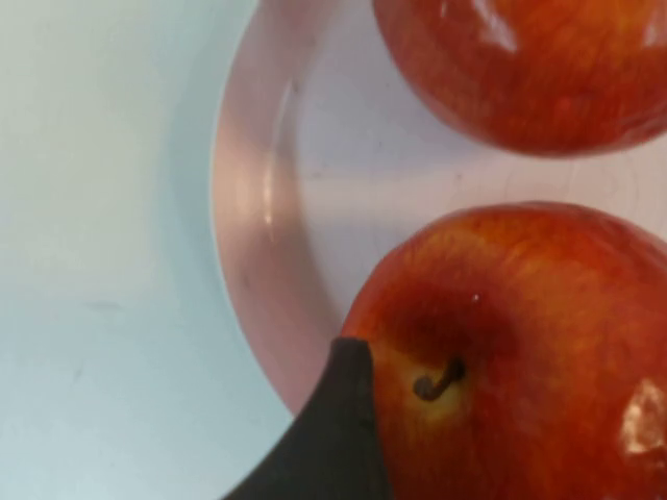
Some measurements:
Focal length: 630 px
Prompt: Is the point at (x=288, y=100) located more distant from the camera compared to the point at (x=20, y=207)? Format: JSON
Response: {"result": false}

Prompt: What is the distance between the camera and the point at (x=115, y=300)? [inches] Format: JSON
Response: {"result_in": 8.2}

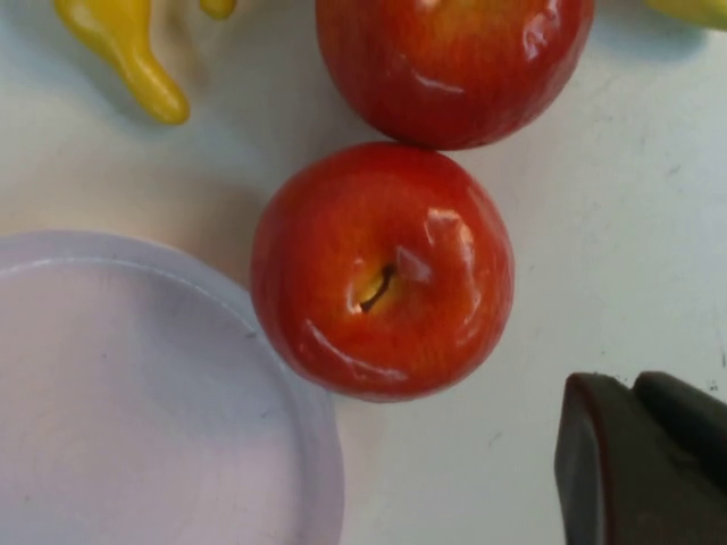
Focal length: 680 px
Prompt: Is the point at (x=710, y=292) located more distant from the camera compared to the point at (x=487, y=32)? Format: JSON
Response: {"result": true}

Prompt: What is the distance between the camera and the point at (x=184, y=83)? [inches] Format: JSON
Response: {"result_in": 9.4}

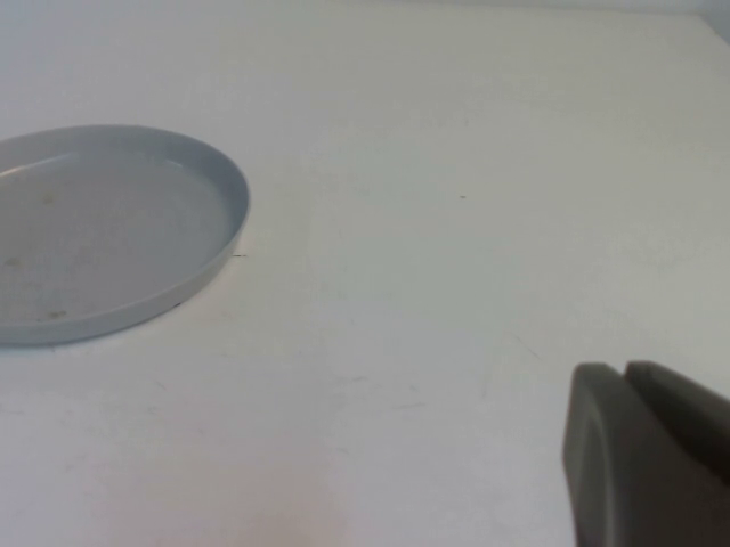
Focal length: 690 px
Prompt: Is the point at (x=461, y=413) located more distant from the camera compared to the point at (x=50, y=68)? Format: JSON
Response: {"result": false}

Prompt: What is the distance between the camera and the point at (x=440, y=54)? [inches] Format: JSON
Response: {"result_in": 23.3}

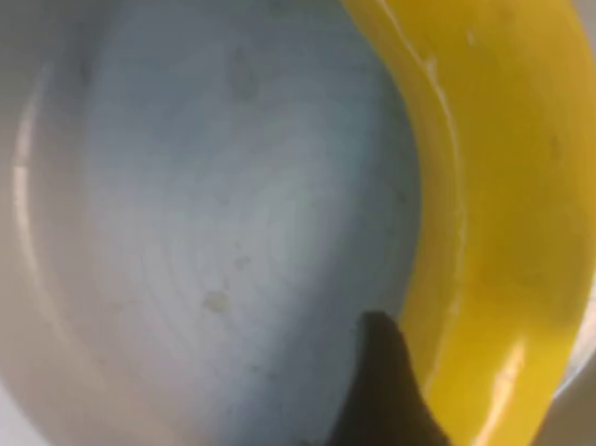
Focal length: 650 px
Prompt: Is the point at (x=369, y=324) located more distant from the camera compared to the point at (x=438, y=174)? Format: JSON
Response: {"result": false}

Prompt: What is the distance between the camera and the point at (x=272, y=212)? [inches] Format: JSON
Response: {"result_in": 6.7}

